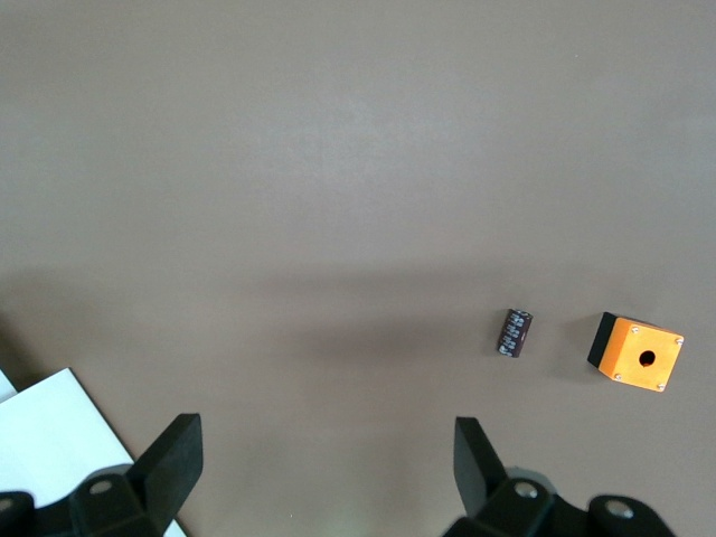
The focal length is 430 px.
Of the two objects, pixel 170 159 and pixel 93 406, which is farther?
pixel 93 406

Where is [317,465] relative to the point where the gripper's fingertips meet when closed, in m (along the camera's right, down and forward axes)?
(-0.054, 0.231, 0.478)

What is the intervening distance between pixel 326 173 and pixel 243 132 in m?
0.120

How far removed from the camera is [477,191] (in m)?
0.572

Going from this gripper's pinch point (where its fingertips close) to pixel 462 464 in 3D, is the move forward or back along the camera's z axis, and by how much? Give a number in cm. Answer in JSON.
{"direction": "back", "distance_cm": 2.2}

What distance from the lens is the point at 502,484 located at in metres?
0.106

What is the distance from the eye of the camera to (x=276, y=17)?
539 mm

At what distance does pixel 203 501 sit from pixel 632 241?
0.727m

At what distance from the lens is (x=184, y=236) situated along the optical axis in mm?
587

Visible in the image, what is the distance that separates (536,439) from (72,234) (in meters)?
0.719

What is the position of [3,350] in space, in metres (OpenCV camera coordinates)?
(-0.514, 0.116, 0.618)

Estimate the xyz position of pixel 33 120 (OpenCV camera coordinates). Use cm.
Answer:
(-43.1, -19.7, 56.4)

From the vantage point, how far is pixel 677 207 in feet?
1.879

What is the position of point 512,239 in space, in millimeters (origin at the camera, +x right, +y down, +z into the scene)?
(205, -41, 582)

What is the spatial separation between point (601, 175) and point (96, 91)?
669 mm

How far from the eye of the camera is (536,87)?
21.63 inches

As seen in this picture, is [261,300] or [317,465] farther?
[317,465]

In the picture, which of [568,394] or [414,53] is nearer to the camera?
[414,53]

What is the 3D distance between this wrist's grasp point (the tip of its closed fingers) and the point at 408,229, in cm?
44.0

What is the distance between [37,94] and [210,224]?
27.6 centimetres

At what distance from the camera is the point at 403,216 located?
579 mm

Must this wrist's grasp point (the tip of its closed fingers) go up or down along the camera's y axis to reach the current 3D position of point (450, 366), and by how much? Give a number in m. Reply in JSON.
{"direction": "down", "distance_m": 0.076}

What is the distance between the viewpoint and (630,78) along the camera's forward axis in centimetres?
54.6

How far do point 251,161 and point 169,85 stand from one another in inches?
5.55

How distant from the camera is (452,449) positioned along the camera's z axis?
63.5 cm
